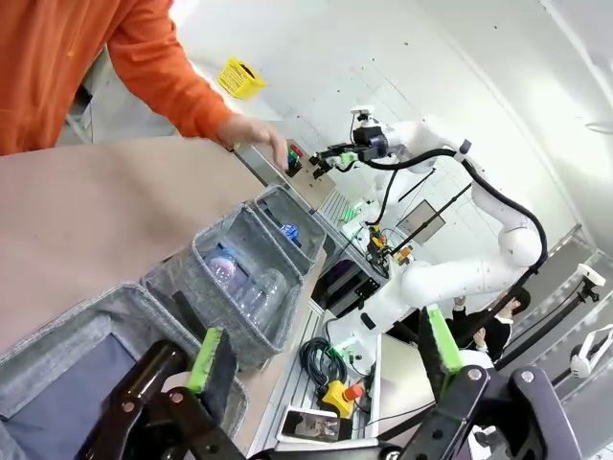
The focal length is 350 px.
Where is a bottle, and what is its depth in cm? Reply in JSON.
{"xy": [222, 264], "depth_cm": 68.5}
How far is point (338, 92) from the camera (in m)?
3.272
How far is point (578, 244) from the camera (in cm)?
301.0
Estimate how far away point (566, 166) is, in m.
2.612
